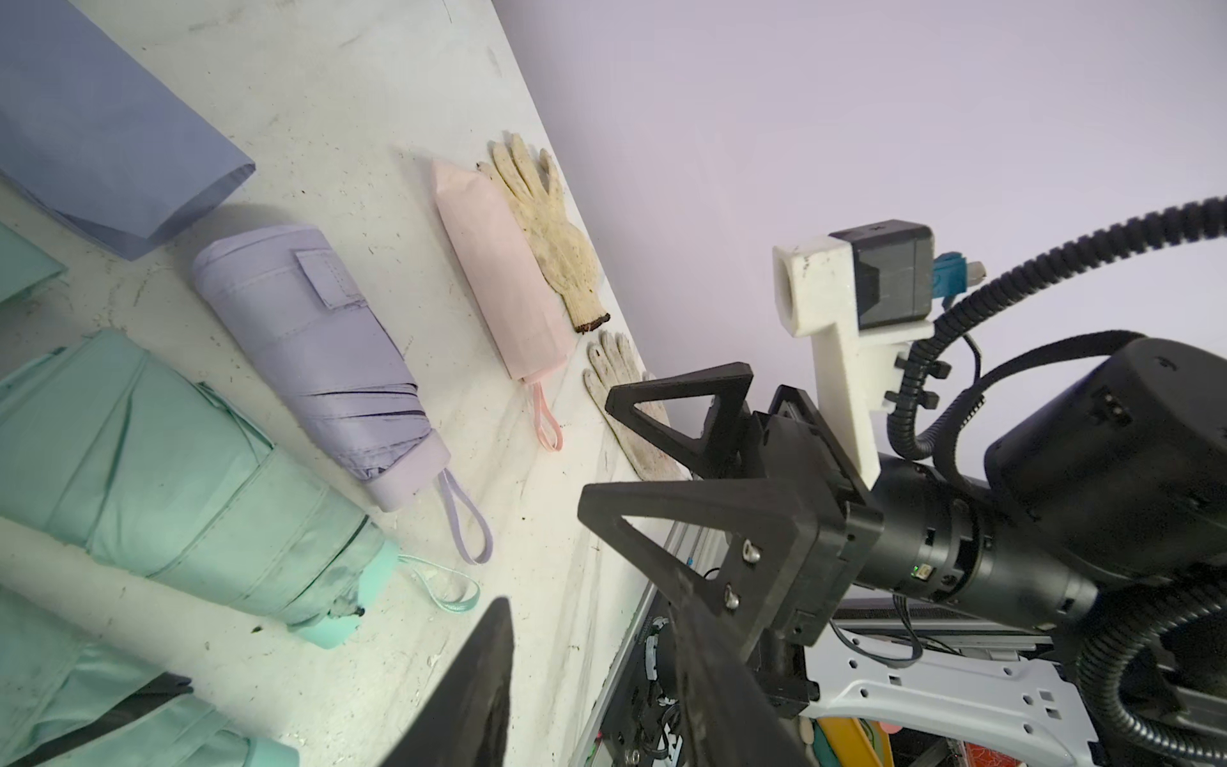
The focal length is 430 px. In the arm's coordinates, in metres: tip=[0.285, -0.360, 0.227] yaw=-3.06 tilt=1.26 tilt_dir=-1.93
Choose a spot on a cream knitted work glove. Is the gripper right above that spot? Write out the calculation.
Cream knitted work glove: pixel (560, 246)
Where the gripper would land: (253, 647)
Offset right in the image: about 0.156 m
Offset up in the image: about 0.378 m
Image right, in the arm's axes = (cos(yaw), sin(yaw)) = (cos(-3.06), sin(-3.06)) = (-0.997, -0.082)
Image up, in the arm's axes = (-sin(yaw), cos(yaw)) = (0.082, -0.997)
Move = offset right * image right + offset up * image up = 0.156 * (-0.997, -0.082) + 0.378 * (0.082, -0.997) = (-0.125, -0.390) m
Goal = tip + move = (0.285, -0.360) + (-0.125, -0.390) = (0.160, -0.750) m
Length of the move = sqrt((-0.125)^2 + (-0.390)^2) = 0.410 m
Lined up (within 0.02 m)? 0.410 >= 0.02, so no
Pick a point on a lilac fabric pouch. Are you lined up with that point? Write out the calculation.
Lilac fabric pouch: pixel (283, 294)
Where the gripper would land: (253, 647)
Offset right in the image: about -0.055 m, ignoring height (the point only appears right of the landing spot because of the viewpoint)
Offset up in the image: about 0.143 m
Image right, in the arm's axes = (cos(yaw), sin(yaw)) = (cos(-3.06), sin(-3.06)) = (-0.997, -0.082)
Image up, in the arm's axes = (-sin(yaw), cos(yaw)) = (0.082, -0.997)
Move = offset right * image right + offset up * image up = -0.055 * (-0.997, -0.082) + 0.143 * (0.082, -0.997) = (0.067, -0.138) m
Goal = tip + move = (0.285, -0.360) + (0.067, -0.138) = (0.352, -0.498) m
Length of the move = sqrt(0.067^2 + (-0.138)^2) = 0.153 m
Lined up (within 0.02 m)? 0.153 >= 0.02, so no
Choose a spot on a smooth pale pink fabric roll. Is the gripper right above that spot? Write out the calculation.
Smooth pale pink fabric roll: pixel (521, 310)
Where the gripper would land: (253, 647)
Offset right in the image: about 0.098 m
Offset up in the image: about 0.237 m
Image right, in the arm's axes = (cos(yaw), sin(yaw)) = (cos(-3.06), sin(-3.06)) = (-0.997, -0.082)
Image up, in the arm's axes = (-sin(yaw), cos(yaw)) = (0.082, -0.997)
Move = offset right * image right + offset up * image up = 0.098 * (-0.997, -0.082) + 0.237 * (0.082, -0.997) = (-0.078, -0.244) m
Goal = tip + move = (0.285, -0.360) + (-0.078, -0.244) = (0.207, -0.604) m
Length of the move = sqrt((-0.078)^2 + (-0.244)^2) = 0.256 m
Lined up (within 0.02 m)? 0.256 >= 0.02, so no
